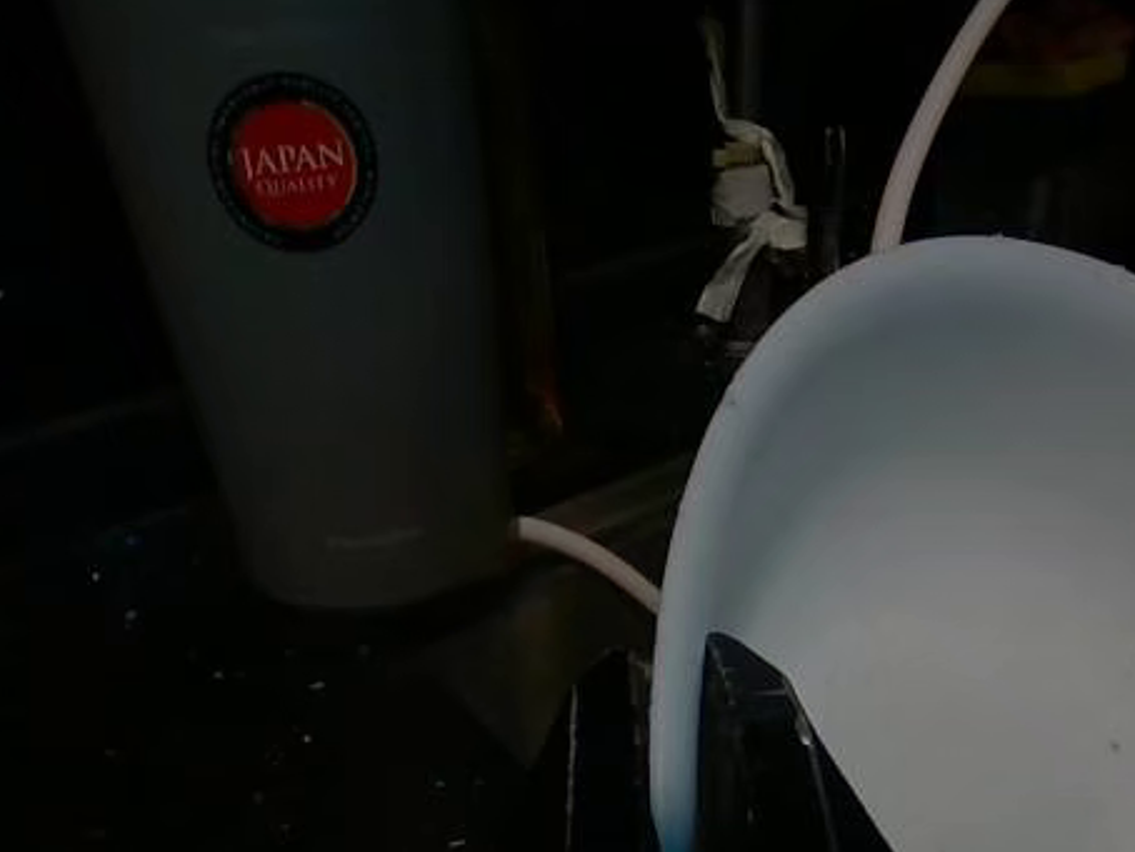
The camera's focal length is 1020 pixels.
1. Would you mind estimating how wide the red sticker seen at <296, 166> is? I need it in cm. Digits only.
4.5
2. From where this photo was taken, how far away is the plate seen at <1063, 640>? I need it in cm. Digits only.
15.0
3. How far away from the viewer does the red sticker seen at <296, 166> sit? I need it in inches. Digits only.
11.5
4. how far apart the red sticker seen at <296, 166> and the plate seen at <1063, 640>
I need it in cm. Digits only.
24.4
